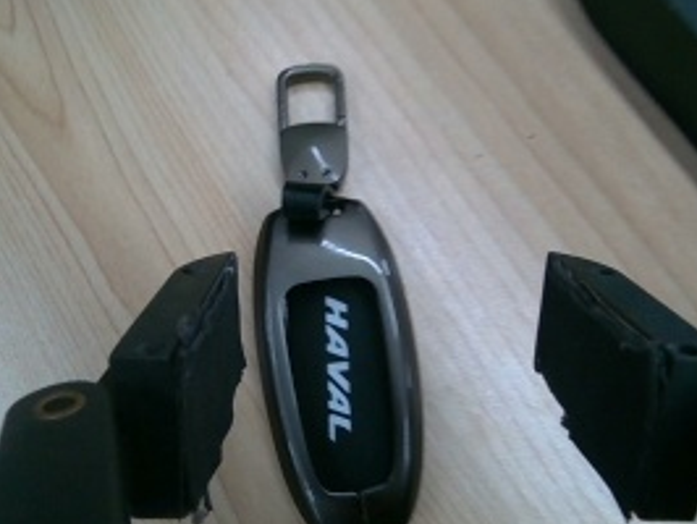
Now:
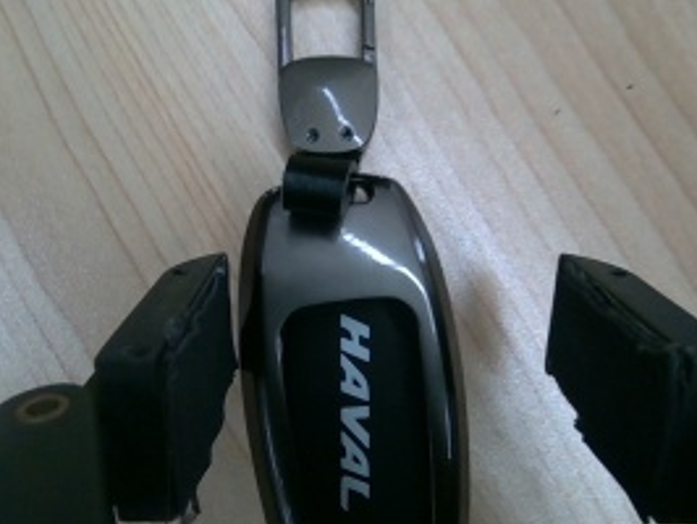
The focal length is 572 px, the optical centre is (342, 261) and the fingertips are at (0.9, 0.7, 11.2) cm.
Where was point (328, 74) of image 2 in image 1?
[313, 134]
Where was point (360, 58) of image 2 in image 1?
[335, 124]
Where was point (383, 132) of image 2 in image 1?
[354, 174]
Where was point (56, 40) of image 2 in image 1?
[125, 120]
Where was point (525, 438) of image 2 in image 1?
[468, 392]
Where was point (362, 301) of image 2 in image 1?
[339, 280]
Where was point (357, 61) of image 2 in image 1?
[333, 125]
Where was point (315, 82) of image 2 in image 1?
[304, 140]
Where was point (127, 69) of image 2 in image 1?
[173, 137]
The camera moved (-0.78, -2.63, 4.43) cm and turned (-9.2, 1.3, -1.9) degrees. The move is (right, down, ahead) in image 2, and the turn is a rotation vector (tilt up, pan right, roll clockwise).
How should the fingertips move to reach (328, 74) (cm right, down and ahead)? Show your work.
In image 1: (313, 134)
Lens distortion: small
Corrected for the turn = (313, 134) rotated by (9.2, -1.3, 1.9) degrees = (304, 32)
Disparity in y = 32 - 74 = -42 px
Pixels from centre = 32 - 261 = -229 px
Depth = (focal length * move down - pixels from centre * move ahead) / disparity = (572 * (-2.63) - (-229) * 4.43) / (-42) = (-1504.36 - (-1014.47)) / (-42) = -489.89 / (-42) = 11.7 cm
Right of the camera = (x - centre x) * depth / focal length = (328 - 342) * 11.7 / 572 = -0.3 cm
Down from the camera = (y - centre y) * depth / focal length = (74 - 261) * 11.7 / 572 = -3.8 cm
Offset = (right, down, depth) - fingertips = (-0.3, -3.8, 11.7) - (0.9, 0.7, 11.2) = (-1.2, -4.5, 0.5) cm
Is that point where the fingertips would close? no
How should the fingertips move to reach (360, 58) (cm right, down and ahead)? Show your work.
In image 1: (335, 124)
Lens distortion: small
Corrected for the turn = (335, 124) rotated by (9.2, -1.3, 1.9) degrees = (328, 22)
Disparity in y = 22 - 58 = -36 px
Pixels from centre = 22 - 261 = -239 px
Depth = (focal length * move down - pixels from centre * move ahead) / disparity = (572 * (-2.63) - (-239) * 4.43) / (-36) = (-1504.36 - (-1058.77)) / (-36) = -445.59 / (-36) = 12.4 cm
Right of the camera = (x - centre x) * depth / focal length = (360 - 342) * 12.4 / 572 = 0.4 cm
Down from the camera = (y - centre y) * depth / focal length = (58 - 261) * 12.4 / 572 = -4.4 cm
Offset = (right, down, depth) - fingertips = (0.4, -4.4, 12.4) - (0.9, 0.7, 11.2) = (-0.5, -5.1, 1.2) cm
Is that point where the fingertips would close? no
